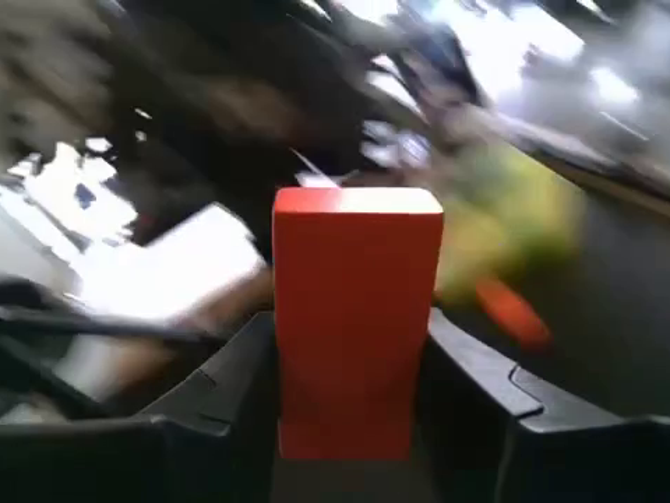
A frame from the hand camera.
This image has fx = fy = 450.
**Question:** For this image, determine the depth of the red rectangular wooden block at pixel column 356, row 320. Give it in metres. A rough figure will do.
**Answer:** 0.09m

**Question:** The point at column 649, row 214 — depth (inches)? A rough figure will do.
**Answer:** 20in

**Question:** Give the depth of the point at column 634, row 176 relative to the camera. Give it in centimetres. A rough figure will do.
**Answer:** 55cm

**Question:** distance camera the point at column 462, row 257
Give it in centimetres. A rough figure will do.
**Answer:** 54cm

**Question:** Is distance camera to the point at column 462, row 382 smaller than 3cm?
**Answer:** No

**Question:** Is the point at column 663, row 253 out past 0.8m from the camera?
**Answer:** No

